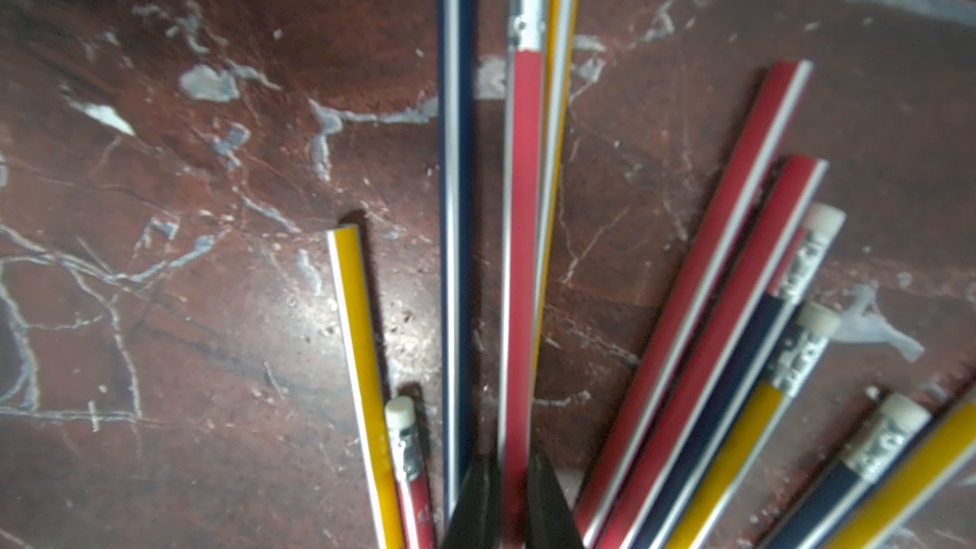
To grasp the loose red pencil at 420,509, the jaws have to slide left.
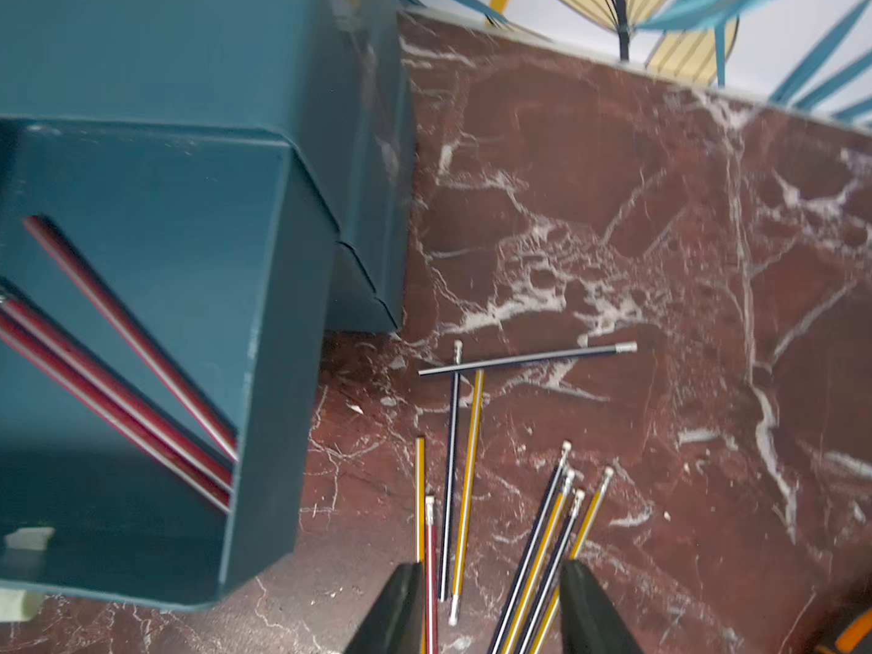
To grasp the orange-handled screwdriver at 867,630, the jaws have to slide right.
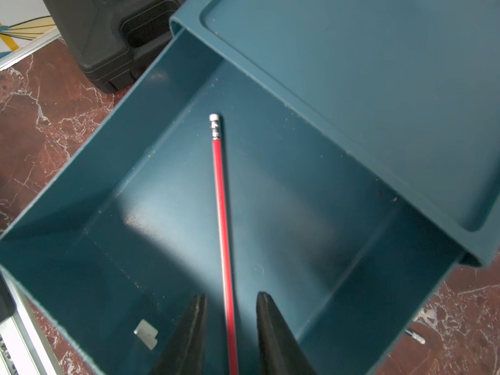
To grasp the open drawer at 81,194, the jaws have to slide left.
